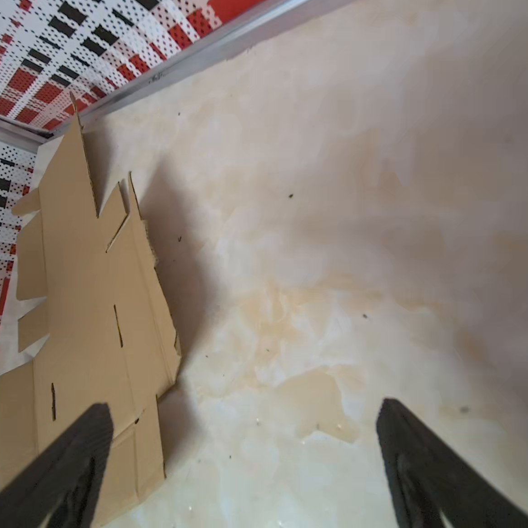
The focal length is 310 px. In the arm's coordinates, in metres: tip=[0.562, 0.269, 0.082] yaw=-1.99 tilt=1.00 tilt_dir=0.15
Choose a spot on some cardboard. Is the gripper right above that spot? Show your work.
Cardboard: pixel (109, 354)
Spot straight below the gripper: (327, 400)
Error right in the picture ≈ -0.207 m
Error up in the picture ≈ 0.020 m
Picture right, in the arm's axes = (cos(yaw), sin(yaw)) = (cos(-1.99), sin(-1.99)) = (-0.407, -0.913)
Picture up, in the arm's axes = (-sin(yaw), cos(yaw)) = (0.913, -0.407)
Move = error right × picture right + error up × picture up = -0.207 × (-0.407, -0.913) + 0.020 × (0.913, -0.407) = (0.103, 0.181) m
Goal = tip + move = (0.562, 0.269) + (0.103, 0.181) = (0.665, 0.450) m
Length of the move = √(0.103² + 0.181²) = 0.208 m
Lined up (within 0.02 m)? 0.208 ≥ 0.02, so no
